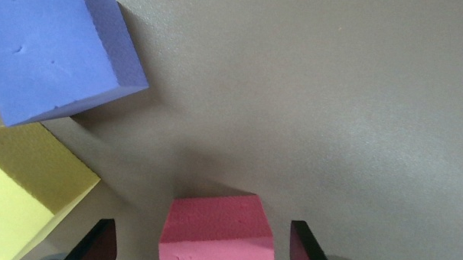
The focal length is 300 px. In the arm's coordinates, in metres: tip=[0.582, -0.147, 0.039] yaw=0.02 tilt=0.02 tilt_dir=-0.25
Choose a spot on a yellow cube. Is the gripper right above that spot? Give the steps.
Yellow cube: pixel (20, 190)
Going straight down, the gripper lands at: (202, 236)
Offset right in the picture ≈ -0.087 m
Offset up in the picture ≈ 0.034 m
Picture right, in the arm's axes = (cos(yaw), sin(yaw)) = (cos(0.02), sin(0.02)) = (1.000, 0.020)
Picture up, in the arm's axes = (-sin(yaw), cos(yaw)) = (-0.020, 1.000)
Move = offset right × picture right + offset up × picture up = -0.087 × (1.000, 0.020) + 0.034 × (-0.020, 1.000) = (-0.088, 0.032) m
Target = tip + move = (0.582, -0.147) + (-0.088, 0.032) = (0.494, -0.115) m
Distance to move = √((-0.088)² + 0.032²) = 0.094 m
Lined up (within 0.02 m)? 0.094 ≥ 0.02, so no
